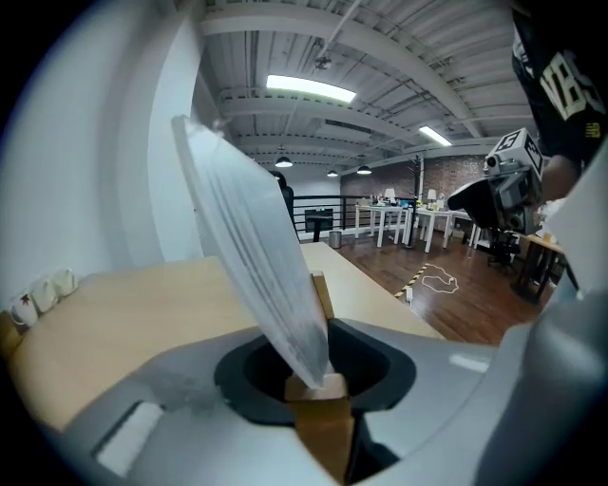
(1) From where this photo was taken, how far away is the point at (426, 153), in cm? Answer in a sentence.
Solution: In this image, the depth of the point at (426, 153) is roughly 310.6 cm.
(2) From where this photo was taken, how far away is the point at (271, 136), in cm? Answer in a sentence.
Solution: In this image, the depth of the point at (271, 136) is roughly 344.3 cm.
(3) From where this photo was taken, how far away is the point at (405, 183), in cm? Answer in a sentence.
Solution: In this image, the depth of the point at (405, 183) is roughly 373.3 cm.
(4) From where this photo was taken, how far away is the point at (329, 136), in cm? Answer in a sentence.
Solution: In this image, the depth of the point at (329, 136) is roughly 318.2 cm.
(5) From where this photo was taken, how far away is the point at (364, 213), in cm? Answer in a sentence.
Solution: In this image, the depth of the point at (364, 213) is roughly 366.8 cm.
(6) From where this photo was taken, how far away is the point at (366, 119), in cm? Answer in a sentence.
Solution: In this image, the depth of the point at (366, 119) is roughly 240.6 cm.
